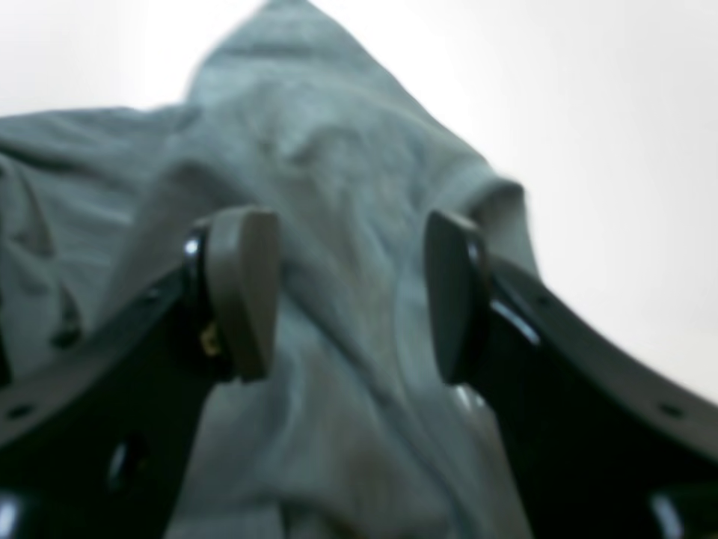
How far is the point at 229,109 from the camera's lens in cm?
20.3

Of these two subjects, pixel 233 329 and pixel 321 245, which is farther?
pixel 321 245

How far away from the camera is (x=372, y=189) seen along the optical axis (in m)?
0.199

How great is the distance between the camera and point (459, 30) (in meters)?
0.230

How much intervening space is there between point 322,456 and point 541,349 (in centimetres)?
13.0

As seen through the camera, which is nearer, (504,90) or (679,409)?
(679,409)

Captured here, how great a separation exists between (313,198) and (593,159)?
0.475ft

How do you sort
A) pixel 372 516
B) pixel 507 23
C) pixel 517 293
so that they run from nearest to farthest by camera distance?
pixel 517 293, pixel 372 516, pixel 507 23

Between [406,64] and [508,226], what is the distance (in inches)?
4.16

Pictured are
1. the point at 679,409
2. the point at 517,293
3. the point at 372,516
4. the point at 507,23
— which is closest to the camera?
the point at 679,409

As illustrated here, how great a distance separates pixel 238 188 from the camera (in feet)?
0.622

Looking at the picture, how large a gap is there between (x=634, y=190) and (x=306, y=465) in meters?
0.205

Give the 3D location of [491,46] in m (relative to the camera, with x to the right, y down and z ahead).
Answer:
(0.073, -0.123, 0.228)

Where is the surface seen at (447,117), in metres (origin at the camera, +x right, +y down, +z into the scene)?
(0.046, -0.080, 0.217)

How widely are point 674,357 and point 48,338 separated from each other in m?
0.283

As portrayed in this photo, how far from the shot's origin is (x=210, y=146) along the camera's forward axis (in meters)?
0.193

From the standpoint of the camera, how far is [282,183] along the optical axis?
193mm

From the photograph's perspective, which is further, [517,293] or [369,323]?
[369,323]

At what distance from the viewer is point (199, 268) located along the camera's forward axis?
8.4cm

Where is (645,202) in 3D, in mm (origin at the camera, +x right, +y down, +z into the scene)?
(143, -33, 207)

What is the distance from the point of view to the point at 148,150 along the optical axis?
0.205 metres

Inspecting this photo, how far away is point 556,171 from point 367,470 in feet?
0.557

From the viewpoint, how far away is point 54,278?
18.8 centimetres
